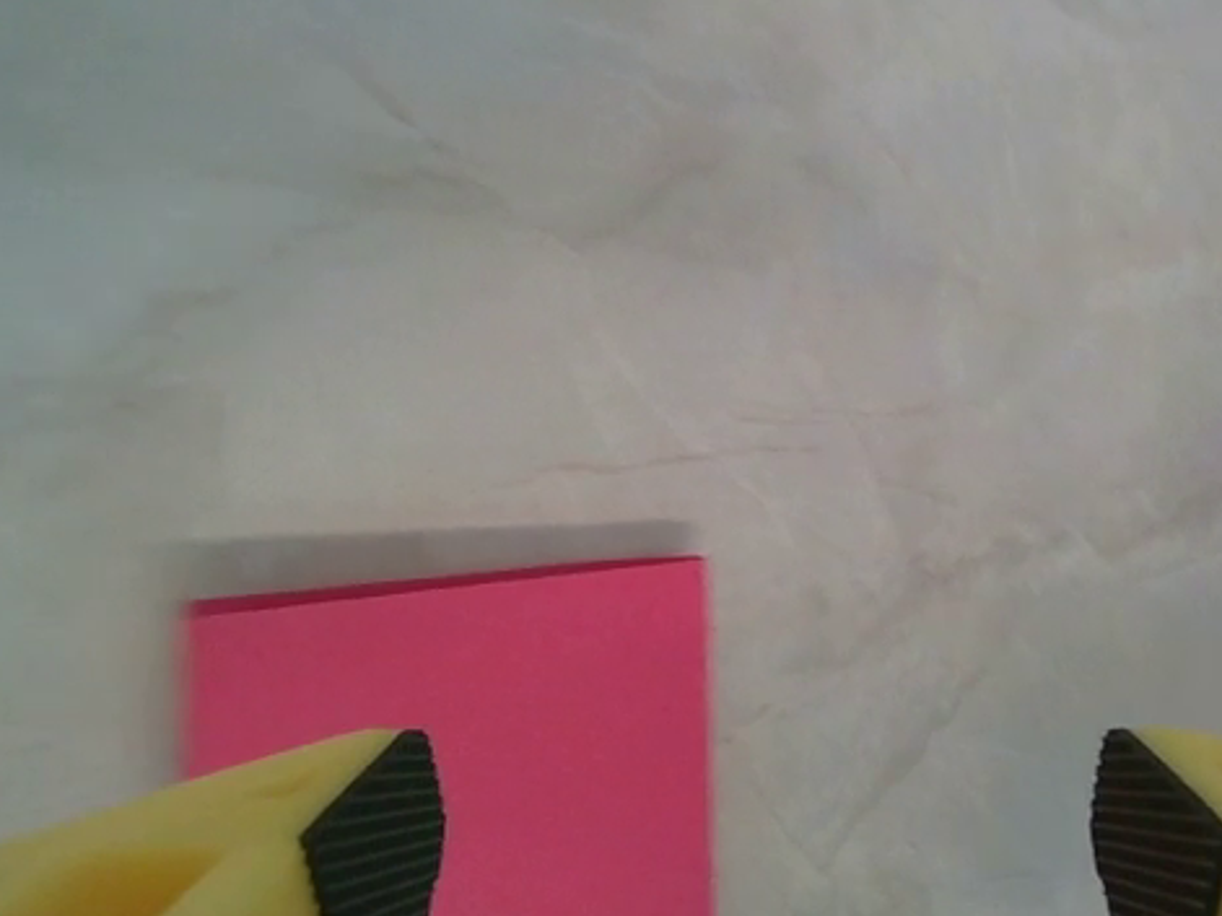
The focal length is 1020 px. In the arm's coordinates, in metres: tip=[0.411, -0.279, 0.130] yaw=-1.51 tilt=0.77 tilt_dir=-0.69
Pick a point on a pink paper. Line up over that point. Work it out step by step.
Pink paper: at (553, 683)
Where the gripper would land: (429, 637)
Gap right in the image ≈ 0.023 m
Gap up in the image ≈ -0.010 m
Image right, in the arm's axes = (cos(yaw), sin(yaw)) = (cos(-1.51), sin(-1.51)) = (0.061, -0.998)
Image up, in the arm's axes = (-sin(yaw), cos(yaw)) = (0.998, 0.061)
Move = gap right × image right + gap up × image up = 0.023 × (0.061, -0.998) + (-0.010) × (0.998, 0.061) = (-0.009, -0.024) m
Target = tip + move = (0.411, -0.279) + (-0.009, -0.024) = (0.402, -0.303) m
Length of the move = √((-0.009)² + (-0.024)²) = 0.026 m
Lined up before moving (within 0.02 m)? 0.026 ≥ 0.02, so no
